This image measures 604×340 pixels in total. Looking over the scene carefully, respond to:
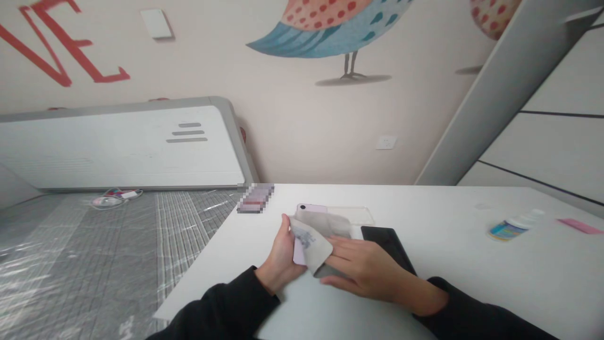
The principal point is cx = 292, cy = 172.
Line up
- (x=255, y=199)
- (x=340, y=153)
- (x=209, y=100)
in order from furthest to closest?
(x=340, y=153), (x=209, y=100), (x=255, y=199)

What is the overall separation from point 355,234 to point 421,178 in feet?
2.774

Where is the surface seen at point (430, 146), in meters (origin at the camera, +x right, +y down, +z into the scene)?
(0.840, -0.210, 0.911)

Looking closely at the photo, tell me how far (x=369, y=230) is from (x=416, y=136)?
2.951ft

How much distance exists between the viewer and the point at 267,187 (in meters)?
0.547

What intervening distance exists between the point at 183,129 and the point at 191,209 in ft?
1.640

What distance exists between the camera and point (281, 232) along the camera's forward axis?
276mm

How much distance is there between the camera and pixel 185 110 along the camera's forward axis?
0.625 meters

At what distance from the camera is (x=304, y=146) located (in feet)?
3.018

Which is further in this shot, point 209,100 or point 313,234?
point 209,100

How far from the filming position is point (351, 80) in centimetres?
62.8

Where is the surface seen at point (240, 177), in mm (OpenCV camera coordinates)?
(-279, 35, 798)

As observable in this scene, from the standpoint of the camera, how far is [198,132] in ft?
2.190

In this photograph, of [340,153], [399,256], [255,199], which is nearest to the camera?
[399,256]

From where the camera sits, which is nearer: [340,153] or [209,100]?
[209,100]

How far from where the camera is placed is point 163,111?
641 millimetres

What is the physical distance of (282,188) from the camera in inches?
21.10

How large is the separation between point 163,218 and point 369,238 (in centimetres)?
85.3

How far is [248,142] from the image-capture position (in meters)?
0.877

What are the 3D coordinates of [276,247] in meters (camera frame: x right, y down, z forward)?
(-0.028, 0.169, 0.256)

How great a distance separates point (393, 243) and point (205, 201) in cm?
82.2

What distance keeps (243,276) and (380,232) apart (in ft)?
0.994
